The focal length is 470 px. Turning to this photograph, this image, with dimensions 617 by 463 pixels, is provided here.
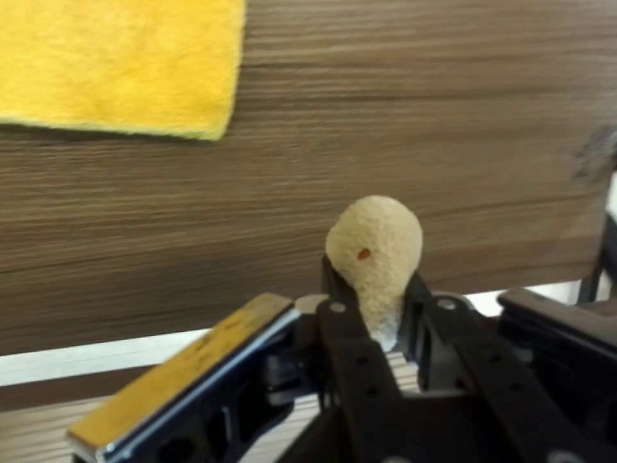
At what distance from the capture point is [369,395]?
0.089m

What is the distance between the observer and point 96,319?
28.8cm

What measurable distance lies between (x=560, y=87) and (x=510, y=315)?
238 mm

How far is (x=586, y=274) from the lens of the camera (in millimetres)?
364

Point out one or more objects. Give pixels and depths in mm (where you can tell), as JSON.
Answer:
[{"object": "potato", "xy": [376, 238]}, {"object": "towel", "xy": [72, 61], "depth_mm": 232}]

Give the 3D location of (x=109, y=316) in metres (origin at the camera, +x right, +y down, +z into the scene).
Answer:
(-0.123, 0.053, 0.289)

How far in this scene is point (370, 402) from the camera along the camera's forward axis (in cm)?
8.6

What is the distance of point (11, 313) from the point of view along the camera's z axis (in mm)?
275

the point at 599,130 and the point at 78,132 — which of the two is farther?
the point at 599,130

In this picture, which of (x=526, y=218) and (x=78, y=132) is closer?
(x=78, y=132)

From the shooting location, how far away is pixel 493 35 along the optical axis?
0.942 feet

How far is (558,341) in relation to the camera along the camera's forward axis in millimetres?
118

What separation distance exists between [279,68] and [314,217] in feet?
0.301

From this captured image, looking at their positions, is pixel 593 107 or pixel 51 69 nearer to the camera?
pixel 51 69

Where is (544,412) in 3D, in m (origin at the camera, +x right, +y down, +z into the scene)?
(0.041, 0.031, 0.082)

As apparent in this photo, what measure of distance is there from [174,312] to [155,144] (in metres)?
0.106

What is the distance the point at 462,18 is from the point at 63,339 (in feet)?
1.008

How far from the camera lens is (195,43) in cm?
24.2
